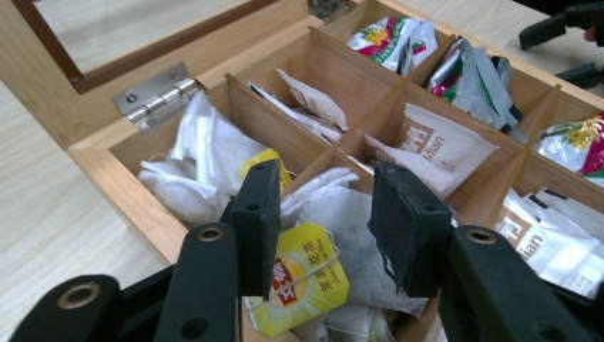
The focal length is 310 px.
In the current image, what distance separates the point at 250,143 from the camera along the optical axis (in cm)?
15.7

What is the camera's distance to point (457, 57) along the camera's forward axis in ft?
0.64

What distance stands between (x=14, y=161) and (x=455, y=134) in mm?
278

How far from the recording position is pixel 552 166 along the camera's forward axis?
14.9cm

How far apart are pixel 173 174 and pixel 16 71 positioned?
0.212 feet

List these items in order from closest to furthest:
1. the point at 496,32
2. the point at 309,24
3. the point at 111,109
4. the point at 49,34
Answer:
the point at 49,34, the point at 111,109, the point at 309,24, the point at 496,32

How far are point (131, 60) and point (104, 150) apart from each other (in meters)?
0.04

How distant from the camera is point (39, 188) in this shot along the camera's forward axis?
19.7 cm

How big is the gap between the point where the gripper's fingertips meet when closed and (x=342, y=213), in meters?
0.01

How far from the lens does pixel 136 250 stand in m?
0.18

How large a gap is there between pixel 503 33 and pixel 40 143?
0.48 metres

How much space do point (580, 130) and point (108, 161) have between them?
0.24 metres

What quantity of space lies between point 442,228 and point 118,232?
0.18m

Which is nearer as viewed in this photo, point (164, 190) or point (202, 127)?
point (164, 190)

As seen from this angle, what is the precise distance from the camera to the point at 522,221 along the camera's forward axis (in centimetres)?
14.7

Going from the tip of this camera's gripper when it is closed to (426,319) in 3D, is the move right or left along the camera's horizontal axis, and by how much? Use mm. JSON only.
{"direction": "right", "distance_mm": 29}

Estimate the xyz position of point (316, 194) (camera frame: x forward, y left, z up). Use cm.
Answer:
(12.1, -0.6, -0.9)

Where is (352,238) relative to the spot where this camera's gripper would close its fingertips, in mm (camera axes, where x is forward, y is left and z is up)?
(-1, -9, -17)

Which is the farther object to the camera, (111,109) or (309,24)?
(309,24)

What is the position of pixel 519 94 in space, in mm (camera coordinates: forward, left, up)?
(201, -142, 50)

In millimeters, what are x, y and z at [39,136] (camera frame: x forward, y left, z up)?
(221, 189, 25)

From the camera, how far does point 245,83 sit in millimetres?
173

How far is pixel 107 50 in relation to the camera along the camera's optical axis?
28.1cm

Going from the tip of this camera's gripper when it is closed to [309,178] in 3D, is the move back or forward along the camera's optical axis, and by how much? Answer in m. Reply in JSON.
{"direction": "forward", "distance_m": 0.020}

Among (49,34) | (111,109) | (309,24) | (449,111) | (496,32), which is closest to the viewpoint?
(49,34)

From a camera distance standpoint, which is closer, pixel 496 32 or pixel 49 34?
pixel 49 34

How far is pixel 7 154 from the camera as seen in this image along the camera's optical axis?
209 millimetres
